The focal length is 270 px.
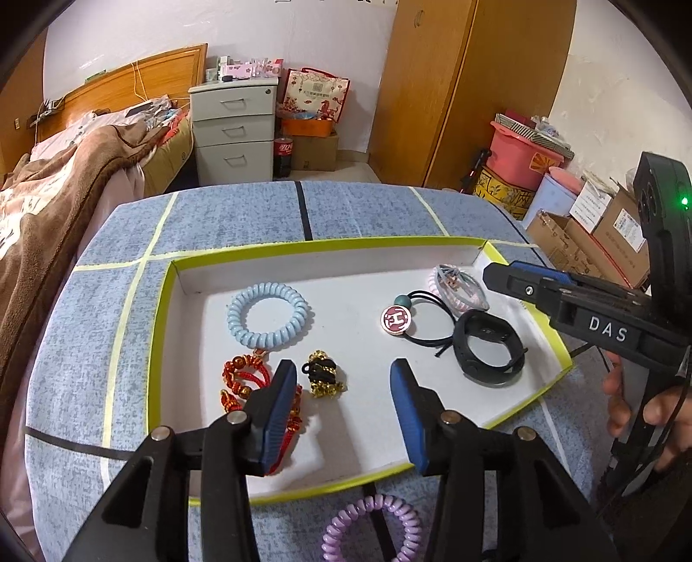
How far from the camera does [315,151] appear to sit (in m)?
1.343

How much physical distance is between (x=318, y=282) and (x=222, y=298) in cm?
7.3

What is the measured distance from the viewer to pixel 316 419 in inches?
5.35

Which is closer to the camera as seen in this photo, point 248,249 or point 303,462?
point 303,462

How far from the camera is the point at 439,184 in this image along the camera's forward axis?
99.6 centimetres

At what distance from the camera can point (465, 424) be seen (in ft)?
0.235

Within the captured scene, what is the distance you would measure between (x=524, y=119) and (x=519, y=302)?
0.965 meters

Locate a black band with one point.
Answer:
(489, 346)

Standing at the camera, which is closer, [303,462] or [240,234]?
[303,462]

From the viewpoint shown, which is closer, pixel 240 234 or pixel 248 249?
pixel 248 249

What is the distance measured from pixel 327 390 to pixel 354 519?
0.075m

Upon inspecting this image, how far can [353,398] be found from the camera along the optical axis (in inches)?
5.80

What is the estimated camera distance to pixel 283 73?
1014 millimetres

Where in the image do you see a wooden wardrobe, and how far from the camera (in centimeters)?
(467, 87), 65.3 centimeters

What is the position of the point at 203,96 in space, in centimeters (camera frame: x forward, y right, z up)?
(76.2, -58.4, 84.9)

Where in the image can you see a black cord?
(396, 320)

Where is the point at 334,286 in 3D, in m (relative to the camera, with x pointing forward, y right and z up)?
(0.201, -0.005, 0.008)

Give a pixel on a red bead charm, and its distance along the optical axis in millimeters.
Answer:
(235, 379), 140 millimeters

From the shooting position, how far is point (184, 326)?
0.158 meters

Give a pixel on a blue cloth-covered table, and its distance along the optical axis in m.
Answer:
(216, 216), 0.241 m

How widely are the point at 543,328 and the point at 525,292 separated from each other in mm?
83

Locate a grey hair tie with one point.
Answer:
(459,285)

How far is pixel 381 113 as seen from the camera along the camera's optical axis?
127.8cm
